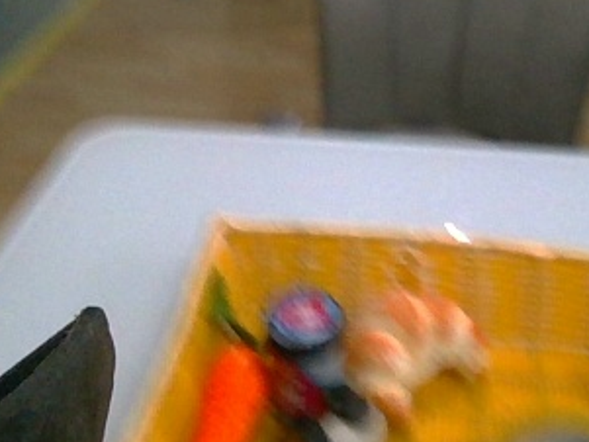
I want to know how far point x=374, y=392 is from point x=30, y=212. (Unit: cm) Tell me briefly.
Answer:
Point x=30, y=212 lies at a distance from point x=374, y=392 of about 33.6 cm.
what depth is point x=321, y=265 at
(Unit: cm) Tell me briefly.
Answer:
The distance between the lens and point x=321, y=265 is 51.3 cm.
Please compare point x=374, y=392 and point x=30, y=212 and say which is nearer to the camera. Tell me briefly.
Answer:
Comparing point x=374, y=392 with point x=30, y=212, the nearer to the camera is point x=374, y=392.
